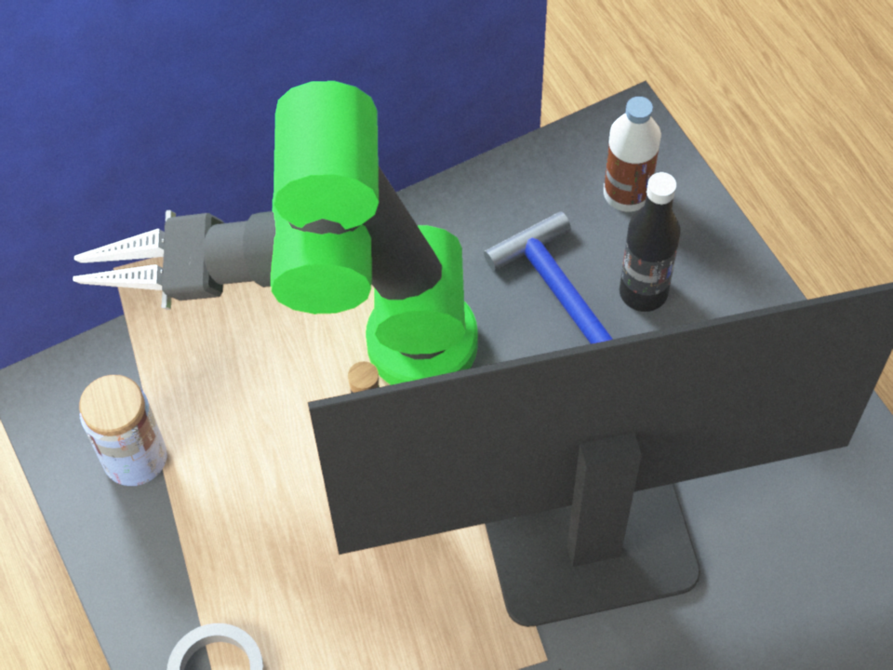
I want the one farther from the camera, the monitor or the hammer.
The hammer

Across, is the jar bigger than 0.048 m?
Yes

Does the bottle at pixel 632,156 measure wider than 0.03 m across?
Yes

